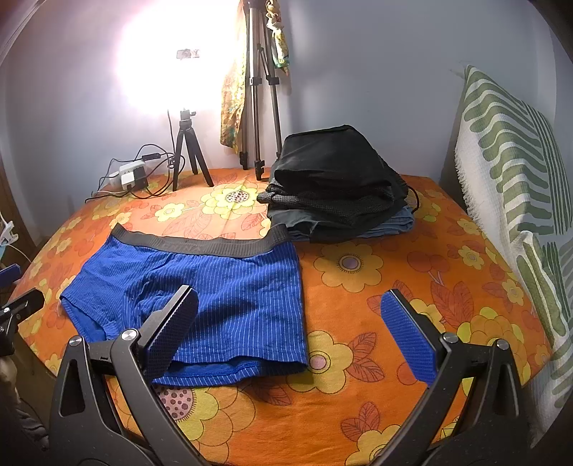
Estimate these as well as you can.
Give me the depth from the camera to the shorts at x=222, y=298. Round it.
Close to 24 cm.
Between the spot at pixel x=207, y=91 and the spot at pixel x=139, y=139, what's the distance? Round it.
I'd say 28 cm.
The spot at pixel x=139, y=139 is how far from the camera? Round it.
The camera is 55 cm from the spot at pixel x=139, y=139.
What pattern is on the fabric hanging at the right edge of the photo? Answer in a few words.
green and white stripes
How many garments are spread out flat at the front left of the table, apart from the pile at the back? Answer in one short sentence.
There is one garment spread out flat.
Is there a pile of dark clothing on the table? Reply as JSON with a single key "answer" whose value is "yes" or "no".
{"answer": "yes"}
